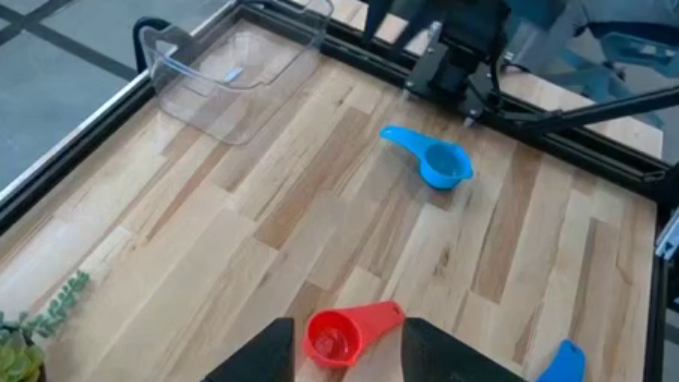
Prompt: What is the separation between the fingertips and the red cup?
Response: 41.7 centimeters

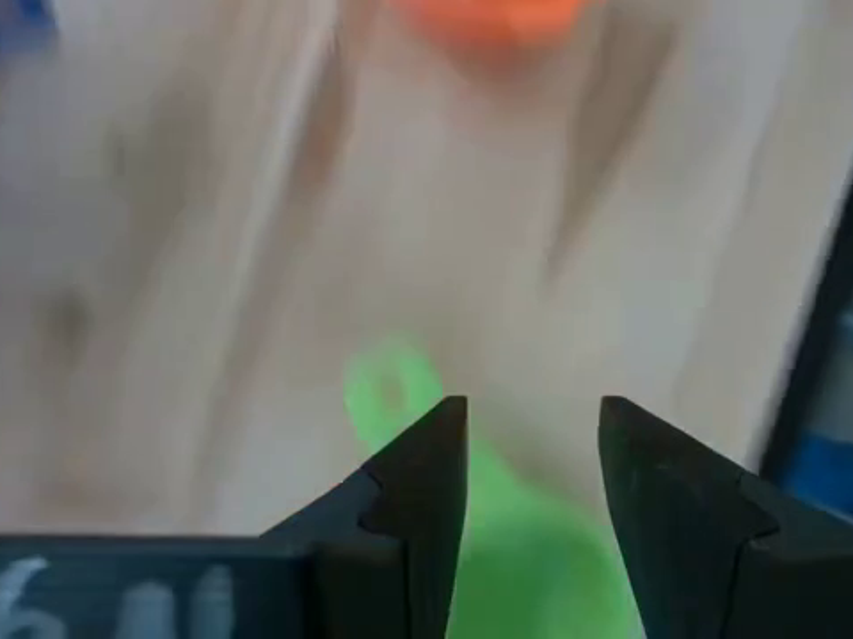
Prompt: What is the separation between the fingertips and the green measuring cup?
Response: 16.5 centimeters

